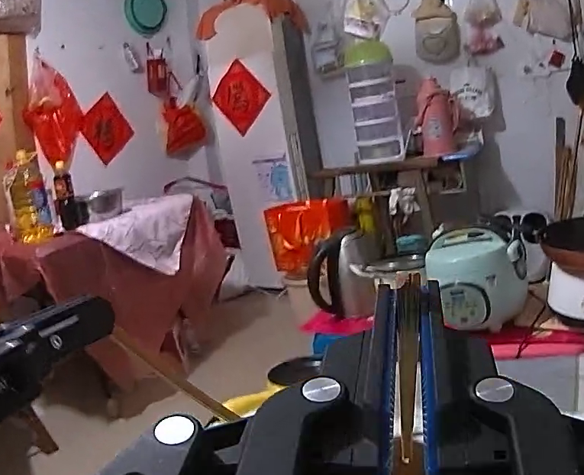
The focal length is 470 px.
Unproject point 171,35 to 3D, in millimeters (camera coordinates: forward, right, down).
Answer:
(3065, -922, -1379)

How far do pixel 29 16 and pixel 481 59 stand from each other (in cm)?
250.5

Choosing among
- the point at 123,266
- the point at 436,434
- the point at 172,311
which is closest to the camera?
the point at 436,434

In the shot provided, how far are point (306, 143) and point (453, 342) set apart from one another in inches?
104.97

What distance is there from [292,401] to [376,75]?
2258mm

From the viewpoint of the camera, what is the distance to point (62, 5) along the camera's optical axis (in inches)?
92.33

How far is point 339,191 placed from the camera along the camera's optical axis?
264.0 cm

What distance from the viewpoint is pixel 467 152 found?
2065mm

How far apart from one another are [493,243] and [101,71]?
259.9cm

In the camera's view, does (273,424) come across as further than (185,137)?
No

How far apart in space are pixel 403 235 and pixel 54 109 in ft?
6.594

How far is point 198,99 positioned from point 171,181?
0.582 m

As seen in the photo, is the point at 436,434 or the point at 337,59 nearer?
the point at 436,434

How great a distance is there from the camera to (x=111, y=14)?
8.691ft

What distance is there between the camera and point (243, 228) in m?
2.937

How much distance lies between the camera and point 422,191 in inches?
82.99

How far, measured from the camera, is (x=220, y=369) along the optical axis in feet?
6.779

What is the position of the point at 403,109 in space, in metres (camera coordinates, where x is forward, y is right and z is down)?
(2.335, 0.571, -0.667)

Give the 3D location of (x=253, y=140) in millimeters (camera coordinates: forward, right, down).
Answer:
(2678, -234, -547)

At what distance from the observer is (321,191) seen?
8.938 feet

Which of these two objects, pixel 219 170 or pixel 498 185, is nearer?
pixel 498 185

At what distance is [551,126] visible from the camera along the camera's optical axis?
82.59 inches

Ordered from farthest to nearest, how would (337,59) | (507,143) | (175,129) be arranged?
(175,129) → (337,59) → (507,143)
